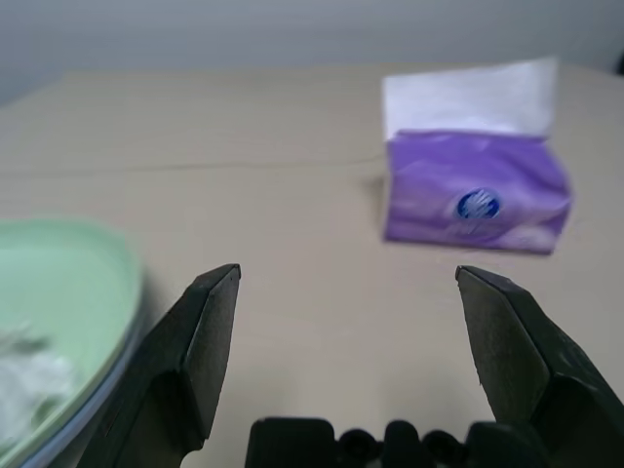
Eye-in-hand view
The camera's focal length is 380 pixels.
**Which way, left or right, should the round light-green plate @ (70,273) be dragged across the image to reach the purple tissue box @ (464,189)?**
right

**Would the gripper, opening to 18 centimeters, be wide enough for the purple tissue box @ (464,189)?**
Yes

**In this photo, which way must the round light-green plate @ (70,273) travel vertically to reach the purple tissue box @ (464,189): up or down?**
up

